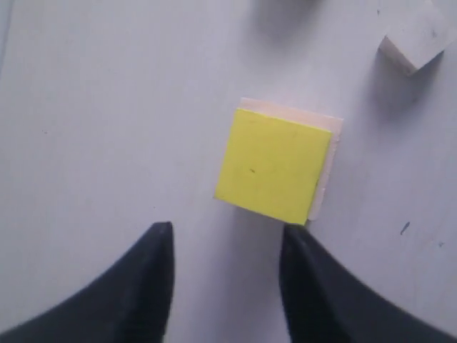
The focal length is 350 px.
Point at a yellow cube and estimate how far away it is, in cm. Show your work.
Location: (274, 164)
Opposite edges: (260, 213), (284, 119)
Size in the image = sqrt((284 - 260)^2 + (213 - 119)^2) = 97 px
Physical size ≈ 5.8 cm
Depth = focal length * physical size / size in the image = 350 * 5.8 / 97 = 20.9 cm
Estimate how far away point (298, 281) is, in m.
0.096
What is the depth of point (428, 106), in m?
0.313
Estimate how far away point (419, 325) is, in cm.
6.6
